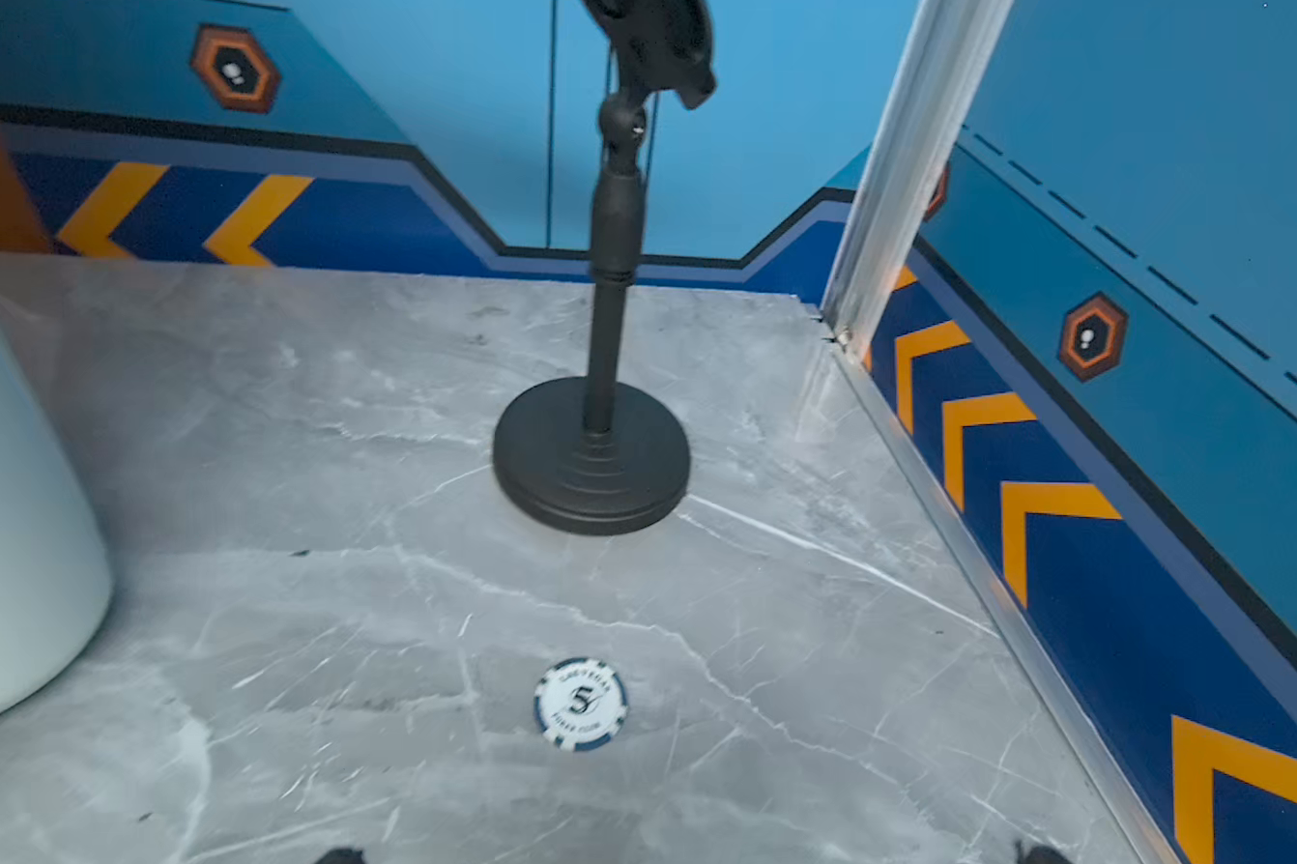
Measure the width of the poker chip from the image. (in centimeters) 4.0
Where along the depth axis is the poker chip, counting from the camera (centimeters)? 28.1
